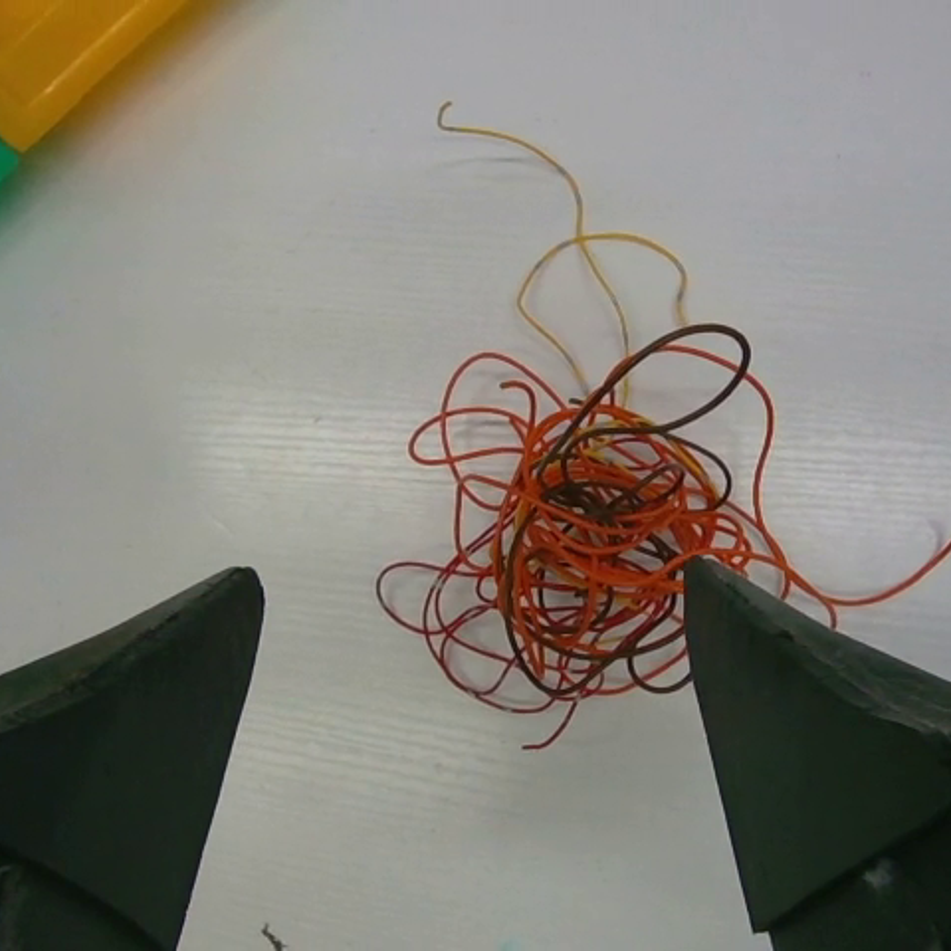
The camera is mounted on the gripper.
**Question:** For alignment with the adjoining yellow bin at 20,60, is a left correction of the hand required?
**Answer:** Yes.

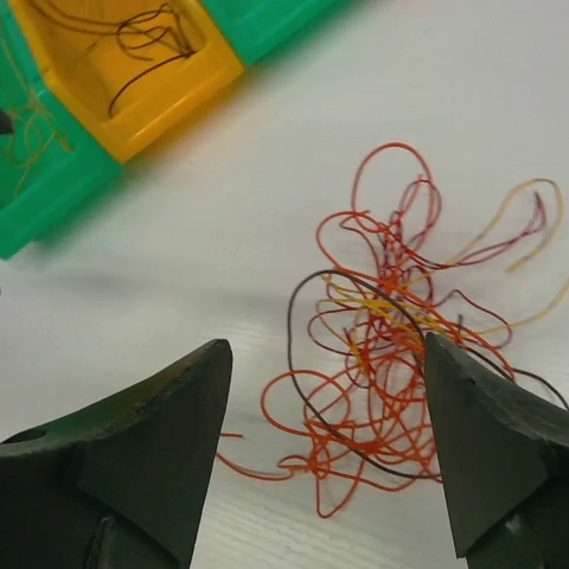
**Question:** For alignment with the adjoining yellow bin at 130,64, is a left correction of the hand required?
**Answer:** Yes.

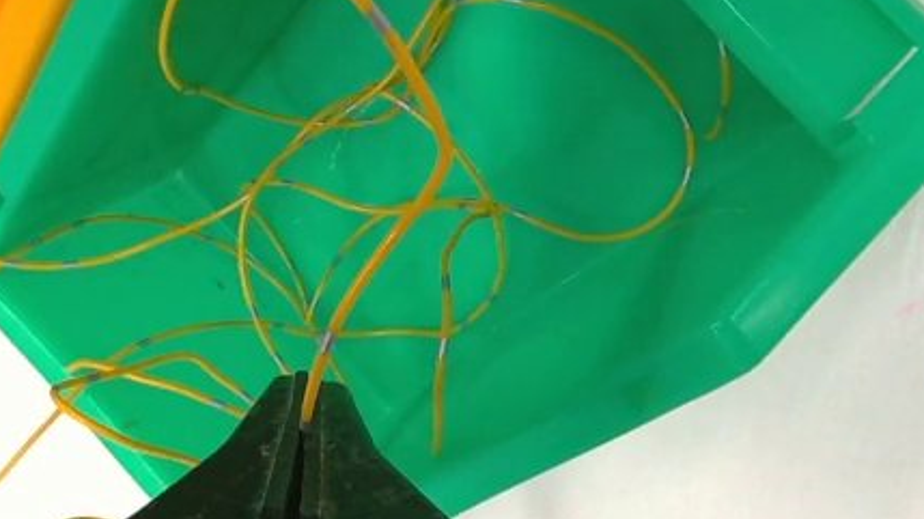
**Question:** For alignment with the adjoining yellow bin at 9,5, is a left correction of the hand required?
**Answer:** Yes.

